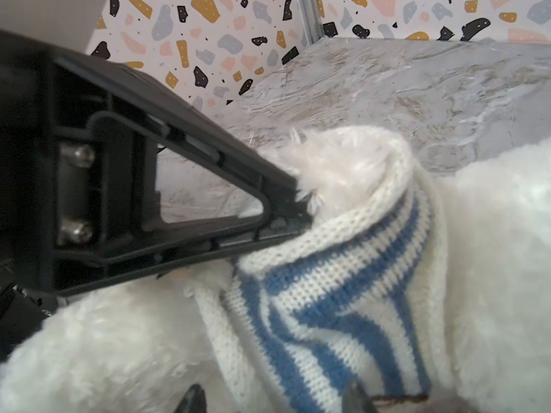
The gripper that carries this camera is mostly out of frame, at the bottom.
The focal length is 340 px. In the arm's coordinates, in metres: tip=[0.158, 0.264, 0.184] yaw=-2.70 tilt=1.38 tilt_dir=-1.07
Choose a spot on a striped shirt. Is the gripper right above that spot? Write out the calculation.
Striped shirt: at (325, 307)
Spot straight below the gripper: below the image
Error right in the image: about 0.019 m
Error up in the image: about 0.019 m
Image right, in the arm's axes = (cos(yaw), sin(yaw)) = (cos(-2.70), sin(-2.70)) = (-0.904, -0.427)
Image up, in the arm's axes = (-sin(yaw), cos(yaw)) = (0.427, -0.904)
Move = error right * image right + error up * image up = 0.019 * (-0.904, -0.427) + 0.019 * (0.427, -0.904) = (-0.009, -0.025) m
Target = tip + move = (0.158, 0.264) + (-0.009, -0.025) = (0.149, 0.239) m
Distance to move = sqrt((-0.009)^2 + (-0.025)^2) = 0.027 m
Lined up (within 0.02 m)? 0.027 >= 0.02, so no
